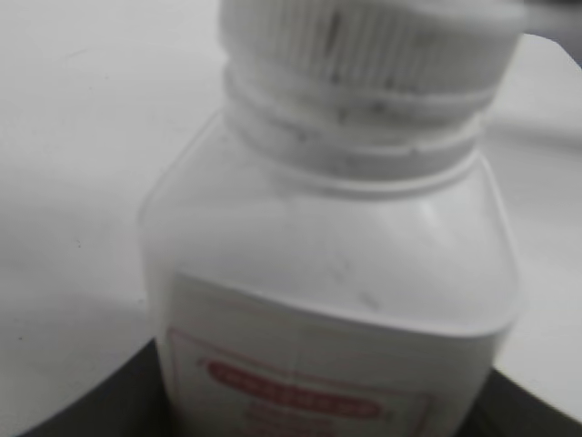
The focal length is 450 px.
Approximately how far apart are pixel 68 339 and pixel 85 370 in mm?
15

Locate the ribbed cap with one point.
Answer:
(374,42)

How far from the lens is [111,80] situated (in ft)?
1.025

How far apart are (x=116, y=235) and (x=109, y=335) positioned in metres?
0.052

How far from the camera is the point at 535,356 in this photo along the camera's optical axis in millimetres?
162

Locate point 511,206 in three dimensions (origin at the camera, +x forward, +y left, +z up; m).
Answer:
(0.239, -0.117, -0.001)

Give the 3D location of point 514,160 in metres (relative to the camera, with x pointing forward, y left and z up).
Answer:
(0.280, -0.138, 0.027)

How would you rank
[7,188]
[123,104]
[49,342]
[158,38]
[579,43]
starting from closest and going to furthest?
[49,342] → [7,188] → [123,104] → [158,38] → [579,43]

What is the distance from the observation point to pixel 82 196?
0.207 m

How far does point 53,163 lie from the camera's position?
22.5cm

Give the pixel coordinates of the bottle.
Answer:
(336, 273)

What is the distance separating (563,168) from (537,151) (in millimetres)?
21

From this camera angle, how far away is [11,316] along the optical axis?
0.491ft

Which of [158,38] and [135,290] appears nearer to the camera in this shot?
[135,290]

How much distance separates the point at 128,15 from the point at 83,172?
26.4cm

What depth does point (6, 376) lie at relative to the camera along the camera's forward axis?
132 millimetres

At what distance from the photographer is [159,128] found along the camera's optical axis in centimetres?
26.8

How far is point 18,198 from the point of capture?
200 millimetres
